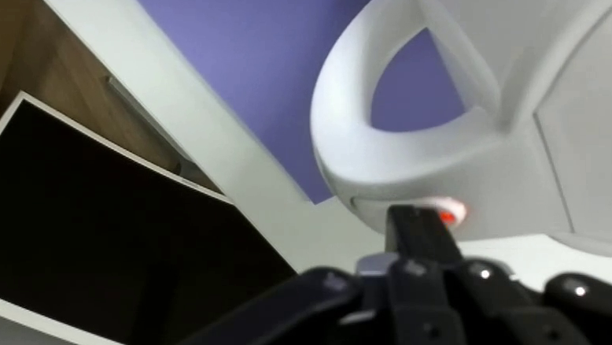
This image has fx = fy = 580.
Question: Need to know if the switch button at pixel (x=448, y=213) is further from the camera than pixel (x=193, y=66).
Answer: no

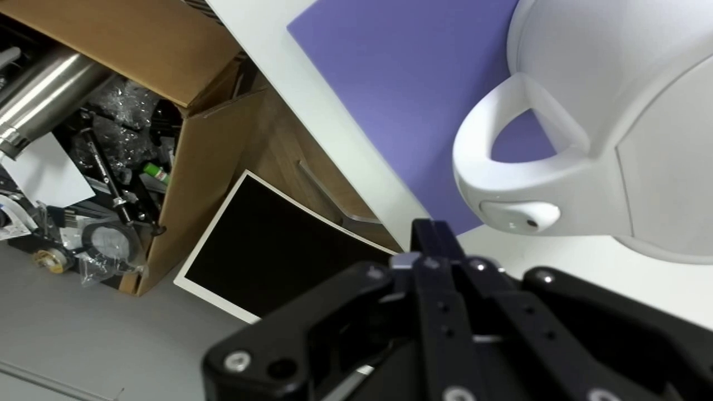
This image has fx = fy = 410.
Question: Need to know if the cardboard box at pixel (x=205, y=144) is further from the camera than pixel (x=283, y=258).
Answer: no

